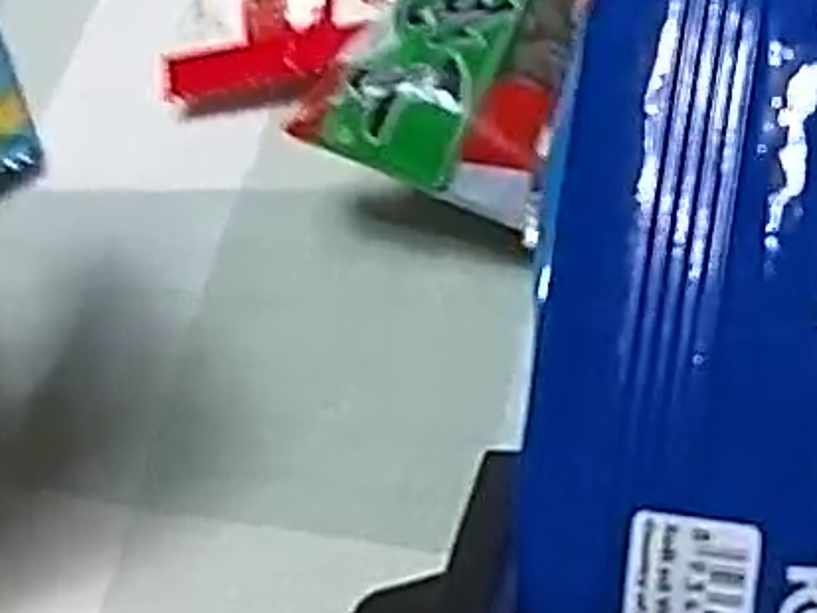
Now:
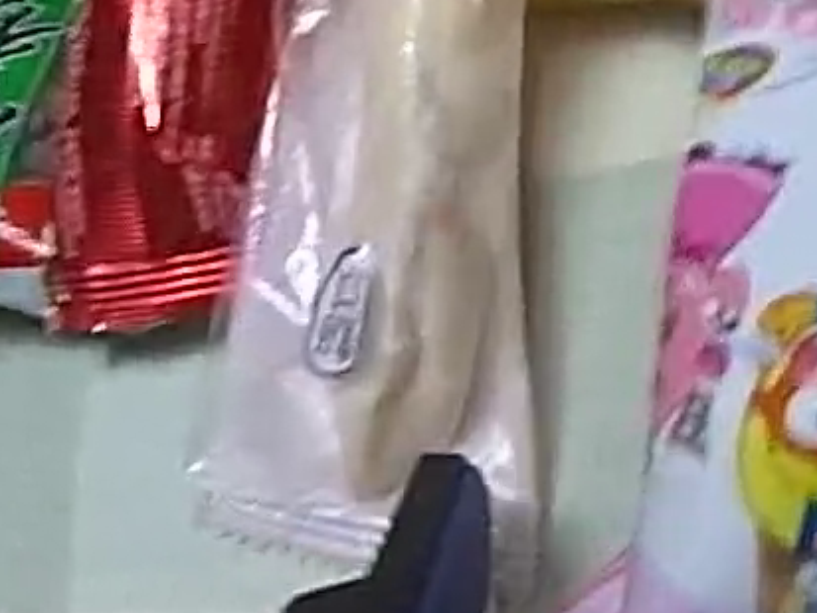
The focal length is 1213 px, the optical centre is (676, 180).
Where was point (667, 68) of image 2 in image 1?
out of view
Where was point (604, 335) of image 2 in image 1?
out of view
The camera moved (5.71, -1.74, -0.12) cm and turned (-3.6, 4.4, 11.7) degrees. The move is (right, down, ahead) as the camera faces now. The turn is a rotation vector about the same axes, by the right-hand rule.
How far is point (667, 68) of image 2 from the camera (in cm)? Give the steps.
In image 1: out of view, so can't triangulate
Depth by eye: about 15.5 cm
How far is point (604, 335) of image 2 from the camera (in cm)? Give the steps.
In image 1: out of view, so can't triangulate
Depth by eye: about 14.2 cm
